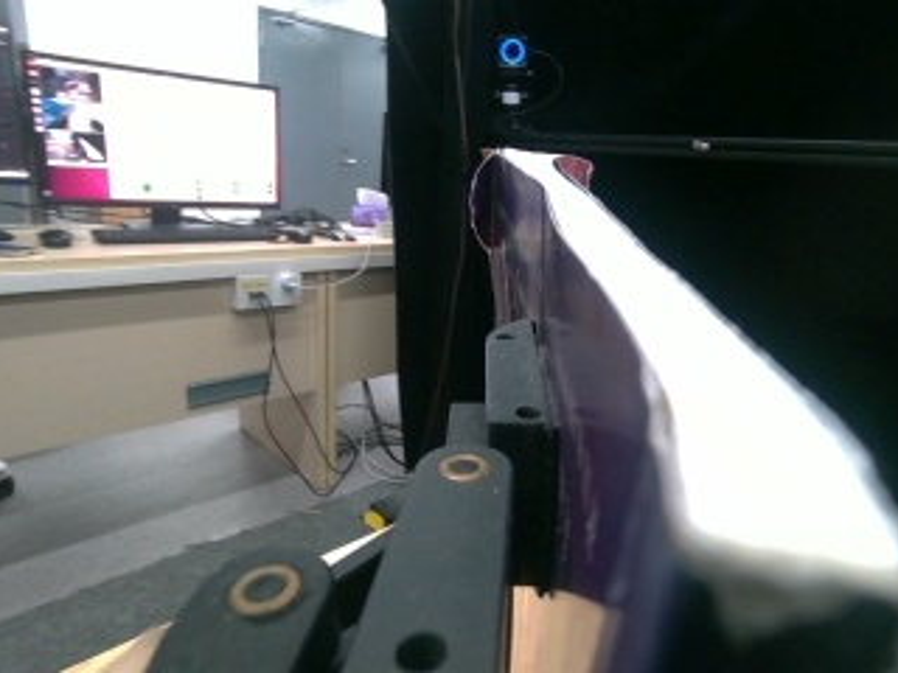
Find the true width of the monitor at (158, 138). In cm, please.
Roughly 36 centimetres.

